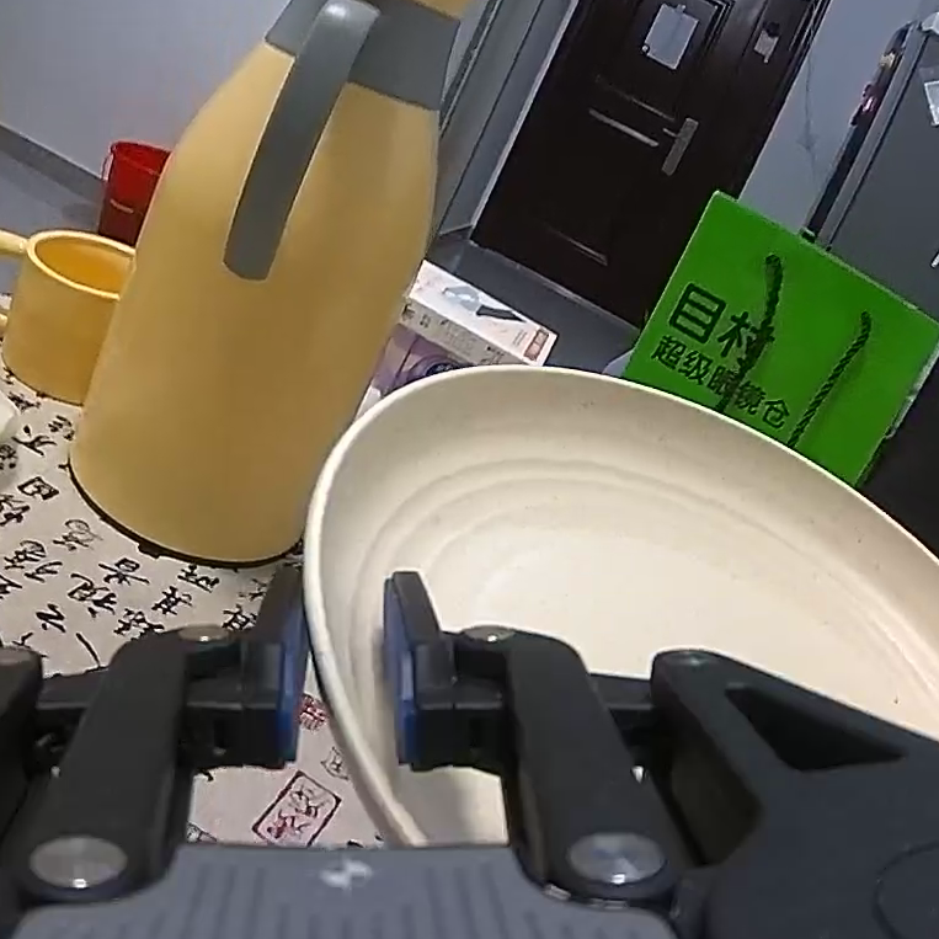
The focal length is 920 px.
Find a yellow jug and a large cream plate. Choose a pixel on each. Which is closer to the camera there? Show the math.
Yellow jug: at (282, 245), depth ≈ 41.7 cm
Large cream plate: at (597, 512), depth ≈ 23.1 cm
Comparison: 23.1 < 41.7
Closer to the camera: large cream plate
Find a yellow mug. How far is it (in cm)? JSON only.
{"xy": [63, 295], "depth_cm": 54.8}
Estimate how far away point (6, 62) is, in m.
3.291
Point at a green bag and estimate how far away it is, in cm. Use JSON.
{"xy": [774, 334], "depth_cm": 54.5}
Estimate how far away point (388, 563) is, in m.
0.188
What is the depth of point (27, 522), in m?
0.458
